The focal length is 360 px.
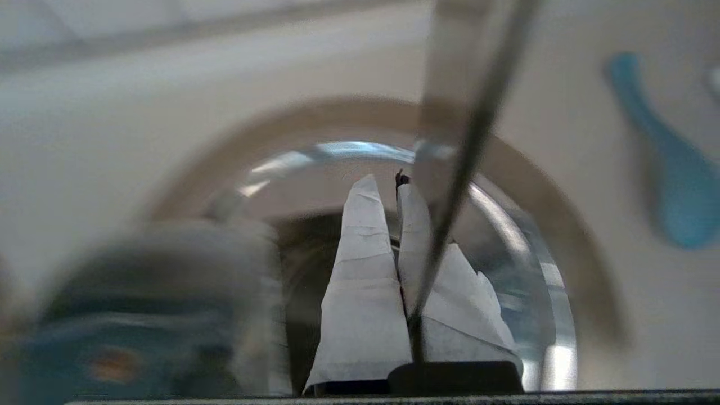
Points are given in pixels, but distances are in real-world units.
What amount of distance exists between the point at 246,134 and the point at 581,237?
23.3cm

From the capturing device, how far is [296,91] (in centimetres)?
26.1

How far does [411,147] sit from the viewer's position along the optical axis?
0.246 metres

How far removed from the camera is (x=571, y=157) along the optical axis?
0.817 feet

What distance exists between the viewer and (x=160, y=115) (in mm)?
256

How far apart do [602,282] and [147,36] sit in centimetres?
35.0

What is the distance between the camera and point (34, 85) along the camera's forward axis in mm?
260

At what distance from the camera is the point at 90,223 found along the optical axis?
23.4cm

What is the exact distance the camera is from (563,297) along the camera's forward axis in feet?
0.730

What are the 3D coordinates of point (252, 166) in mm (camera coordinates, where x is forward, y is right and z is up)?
(242, -73, 25)

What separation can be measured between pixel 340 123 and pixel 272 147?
0.049m

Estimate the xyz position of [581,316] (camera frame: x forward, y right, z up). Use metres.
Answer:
(0.219, 0.134, -0.069)

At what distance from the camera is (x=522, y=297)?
0.735 feet

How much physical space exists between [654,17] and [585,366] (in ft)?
0.890

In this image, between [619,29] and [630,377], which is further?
[619,29]

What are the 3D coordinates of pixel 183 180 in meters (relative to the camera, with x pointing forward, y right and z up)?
(0.242, -0.120, 0.016)

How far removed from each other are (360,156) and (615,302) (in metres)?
0.183

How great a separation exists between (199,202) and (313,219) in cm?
7.6

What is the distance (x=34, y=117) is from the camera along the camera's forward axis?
0.835 feet
